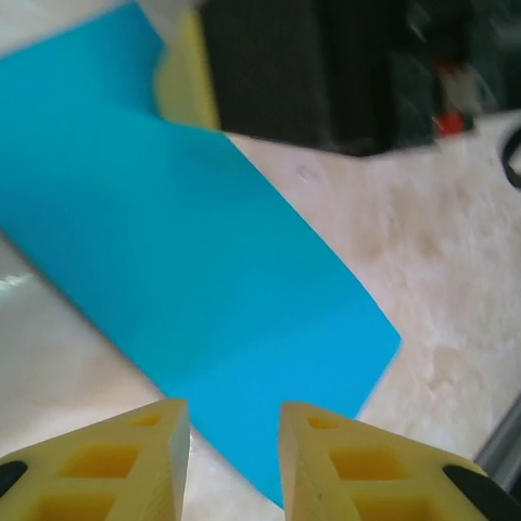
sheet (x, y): (195,250)
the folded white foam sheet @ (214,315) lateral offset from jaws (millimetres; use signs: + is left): Not in view
